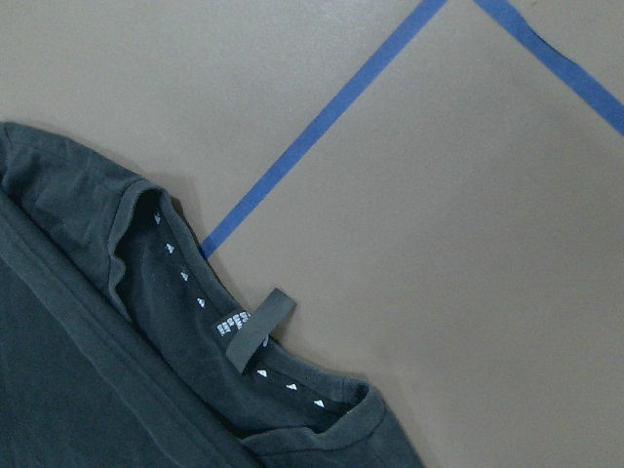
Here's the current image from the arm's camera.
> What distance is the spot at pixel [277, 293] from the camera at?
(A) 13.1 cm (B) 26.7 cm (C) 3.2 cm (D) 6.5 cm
(B)
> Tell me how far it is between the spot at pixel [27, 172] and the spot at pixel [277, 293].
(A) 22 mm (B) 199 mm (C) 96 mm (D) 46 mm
(B)
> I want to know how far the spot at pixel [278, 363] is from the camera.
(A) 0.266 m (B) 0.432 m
(A)
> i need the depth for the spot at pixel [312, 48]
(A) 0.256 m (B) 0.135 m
(A)
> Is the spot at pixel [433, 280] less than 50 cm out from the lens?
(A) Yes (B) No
(A)
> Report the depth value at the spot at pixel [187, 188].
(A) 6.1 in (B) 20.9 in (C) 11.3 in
(C)
